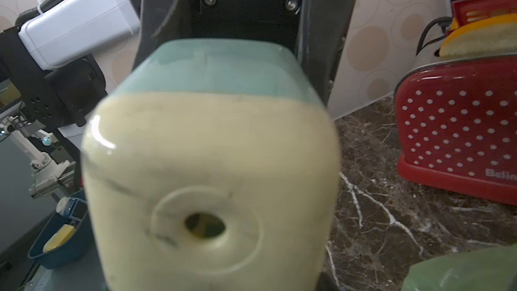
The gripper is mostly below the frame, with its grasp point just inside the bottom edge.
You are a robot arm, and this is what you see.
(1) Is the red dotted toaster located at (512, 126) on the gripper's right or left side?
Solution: right
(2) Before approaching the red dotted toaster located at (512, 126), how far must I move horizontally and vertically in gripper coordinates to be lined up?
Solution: right by 339 mm, down by 60 mm
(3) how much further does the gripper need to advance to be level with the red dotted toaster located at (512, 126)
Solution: 236 mm
